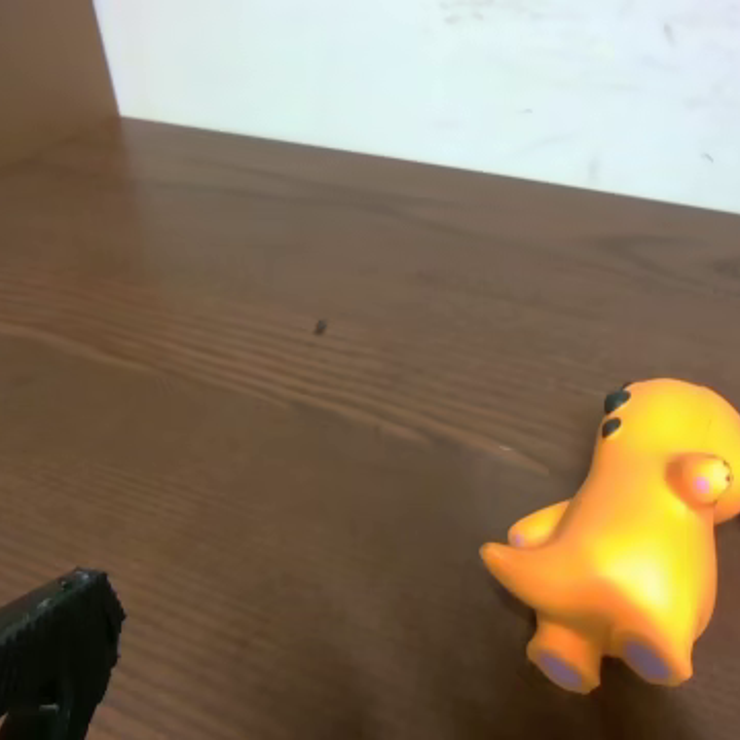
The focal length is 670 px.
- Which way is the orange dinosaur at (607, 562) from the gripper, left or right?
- The answer is right.
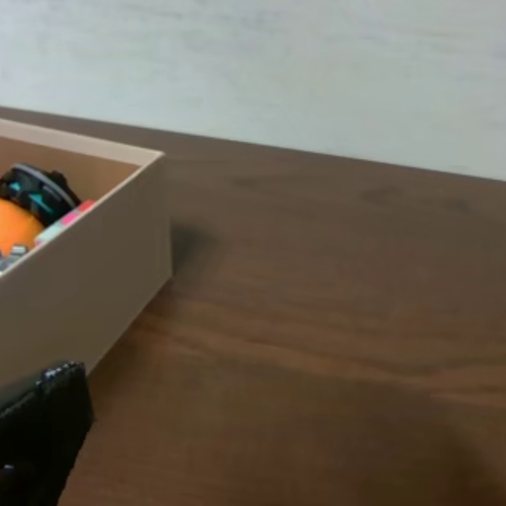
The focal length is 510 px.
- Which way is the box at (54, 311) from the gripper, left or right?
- The answer is left.
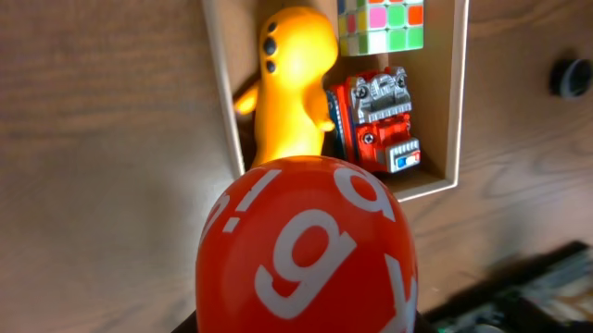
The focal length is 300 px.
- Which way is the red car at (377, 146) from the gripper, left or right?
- The answer is right.
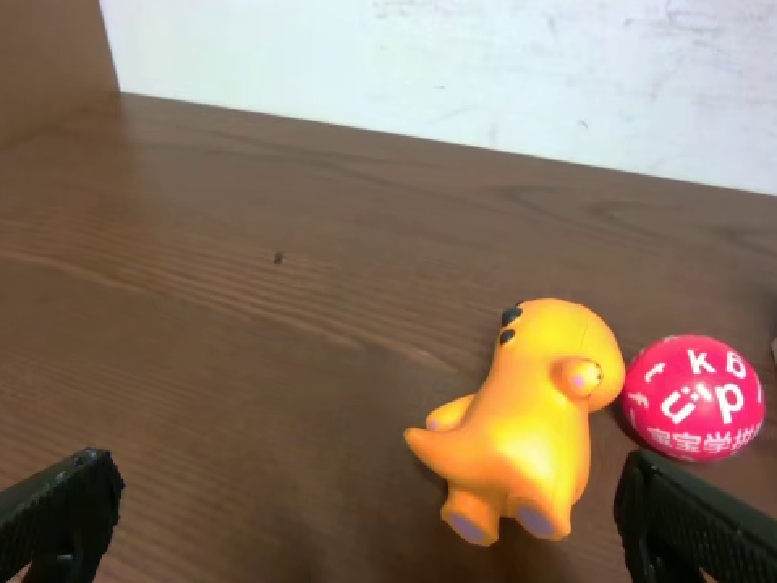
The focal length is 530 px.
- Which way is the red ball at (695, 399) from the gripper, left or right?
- The answer is right.
